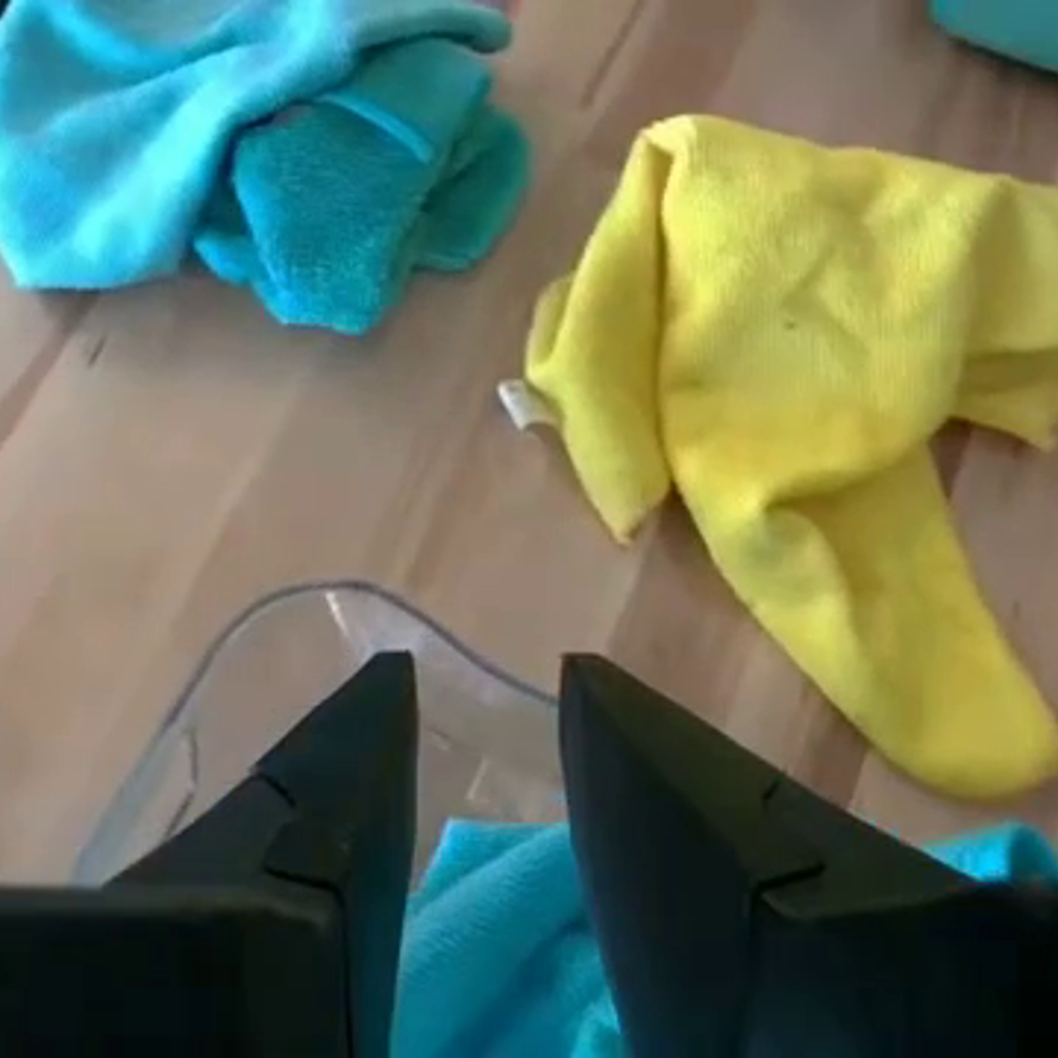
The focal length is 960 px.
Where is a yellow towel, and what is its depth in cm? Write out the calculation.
Location: (821, 298)
Endpoints: (778, 637), (877, 153)
Span in pixels = √((877 − 778)² + (637 − 153)²) = 494 px
Physical span ≈ 16.3 cm
Distance = focal length × physical span ÷ span in pixels = 960 × 16.3 ÷ 494 = 31.7 cm
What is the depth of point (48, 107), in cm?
33.6
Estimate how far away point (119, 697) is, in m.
0.31
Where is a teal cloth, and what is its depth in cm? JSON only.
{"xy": [506, 997], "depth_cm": 24.5}
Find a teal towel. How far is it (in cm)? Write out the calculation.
Location: (377, 180)
Endpoints: (306, 101), (410, 272)
Span in pixels = √((410 − 306)² + (272 − 101)²) = 200 px
Physical span ≈ 6.5 cm
Distance = focal length × physical span ÷ span in pixels = 960 × 6.5 ÷ 200 = 31.2 cm
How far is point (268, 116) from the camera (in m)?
0.31
